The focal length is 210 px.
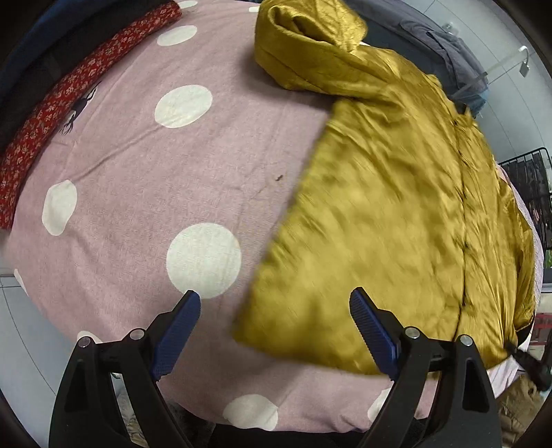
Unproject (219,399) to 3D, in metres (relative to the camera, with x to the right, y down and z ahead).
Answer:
(-0.048, 0.145, 0.135)

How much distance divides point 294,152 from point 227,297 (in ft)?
0.438

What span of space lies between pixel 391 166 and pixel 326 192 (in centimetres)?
8.7

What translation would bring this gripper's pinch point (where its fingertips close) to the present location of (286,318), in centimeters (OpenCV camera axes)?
(0.9, 2.8, 1.4)

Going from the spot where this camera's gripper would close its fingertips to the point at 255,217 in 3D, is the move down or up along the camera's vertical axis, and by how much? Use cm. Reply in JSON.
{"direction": "up", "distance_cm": 4.6}

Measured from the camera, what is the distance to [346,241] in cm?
16.0

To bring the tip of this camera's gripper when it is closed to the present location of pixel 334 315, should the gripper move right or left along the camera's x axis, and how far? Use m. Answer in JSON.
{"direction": "right", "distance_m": 0.046}

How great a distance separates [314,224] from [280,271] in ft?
0.141

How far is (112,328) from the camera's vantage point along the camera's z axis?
4.95 inches

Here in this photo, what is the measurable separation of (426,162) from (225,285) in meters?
0.248

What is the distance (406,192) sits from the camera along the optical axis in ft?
0.607

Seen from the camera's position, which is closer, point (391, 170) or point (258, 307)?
point (258, 307)

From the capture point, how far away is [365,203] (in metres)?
0.169

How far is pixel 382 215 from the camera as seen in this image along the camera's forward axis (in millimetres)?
174

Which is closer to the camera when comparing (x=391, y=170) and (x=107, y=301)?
(x=107, y=301)

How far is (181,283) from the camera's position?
0.477 ft

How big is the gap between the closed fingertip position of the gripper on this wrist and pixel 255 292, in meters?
0.025

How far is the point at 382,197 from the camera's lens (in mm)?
177

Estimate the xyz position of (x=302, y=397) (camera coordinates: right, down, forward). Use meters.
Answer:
(0.025, 0.151, 0.148)

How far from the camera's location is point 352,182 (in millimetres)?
167

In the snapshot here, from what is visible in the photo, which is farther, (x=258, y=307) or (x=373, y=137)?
(x=373, y=137)

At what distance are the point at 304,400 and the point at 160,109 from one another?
31.1cm

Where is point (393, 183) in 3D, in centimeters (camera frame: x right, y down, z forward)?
(11.8, -4.9, 18.2)

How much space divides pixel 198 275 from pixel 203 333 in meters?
0.046

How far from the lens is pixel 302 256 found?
15.2 cm
